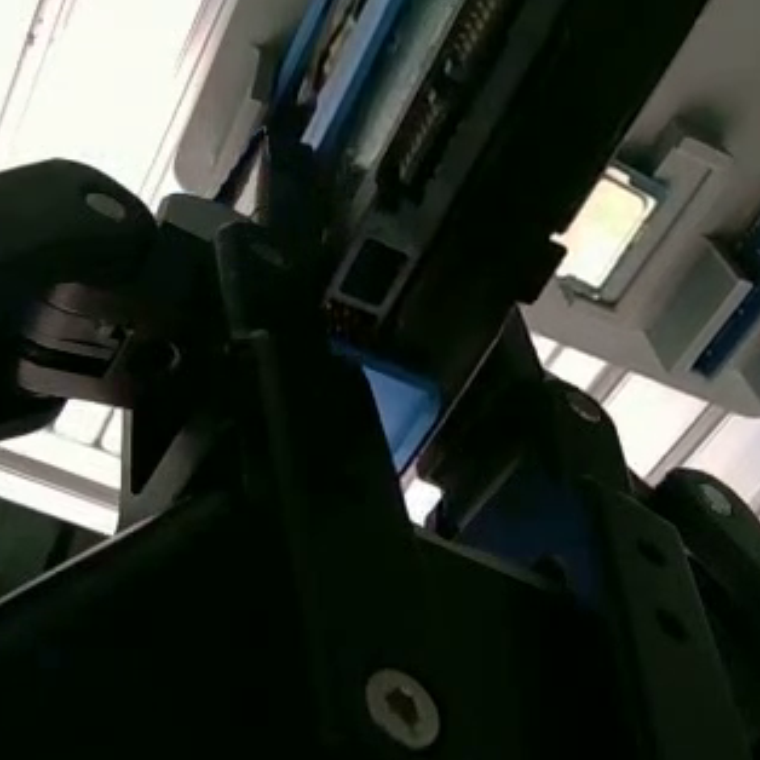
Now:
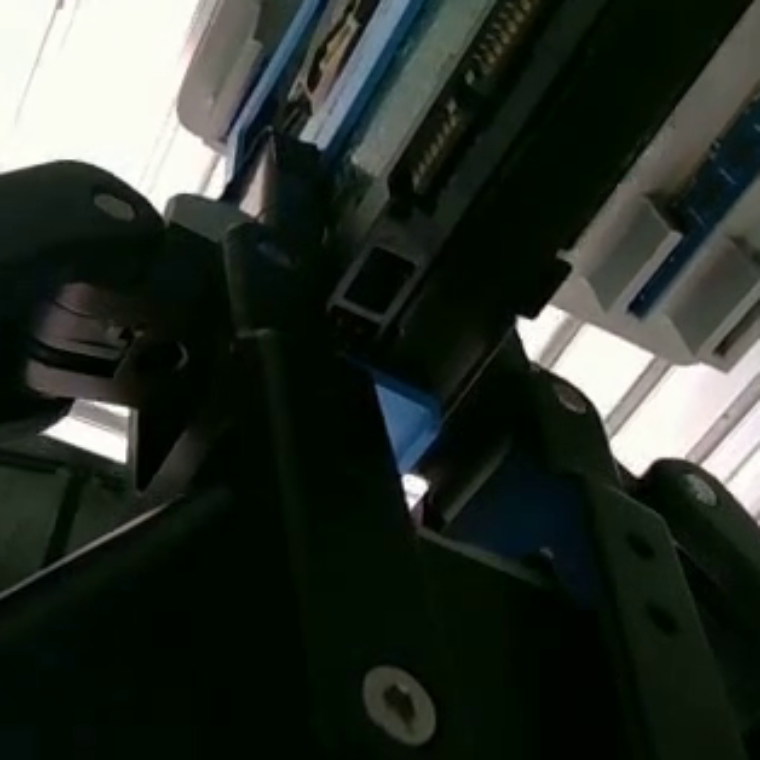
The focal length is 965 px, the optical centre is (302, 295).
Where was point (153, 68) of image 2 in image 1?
[139, 107]
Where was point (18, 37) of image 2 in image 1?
out of view
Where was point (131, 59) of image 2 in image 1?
[115, 96]
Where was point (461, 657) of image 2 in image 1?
on the gripper
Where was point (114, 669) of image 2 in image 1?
on the gripper
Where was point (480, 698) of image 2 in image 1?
on the gripper
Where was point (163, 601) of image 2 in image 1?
on the gripper
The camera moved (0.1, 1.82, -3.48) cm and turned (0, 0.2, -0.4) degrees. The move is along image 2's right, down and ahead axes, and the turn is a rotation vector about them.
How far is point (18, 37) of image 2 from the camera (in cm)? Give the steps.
Match in image 1: out of view, so can't triangulate
Depth ≈ 29.6 cm
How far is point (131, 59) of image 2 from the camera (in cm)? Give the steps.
Match in image 1: (115, 96)
Lens distortion: small
Corrected for the turn = (115, 96) rotated by (0, -0.2, 0.4) degrees = (113, 95)
Disparity in y = 95 − 59 = 36 px
Pixels from centre = 95 − 295 = -200 px
Depth = (focal length × move down − pixels from centre × move ahead) / disparity = (965 × 1.82 − (-200) × (-3.48)) / 36 = (1756.3 − 696) / 36 = 1060.3 / 36 = 29.5 cm
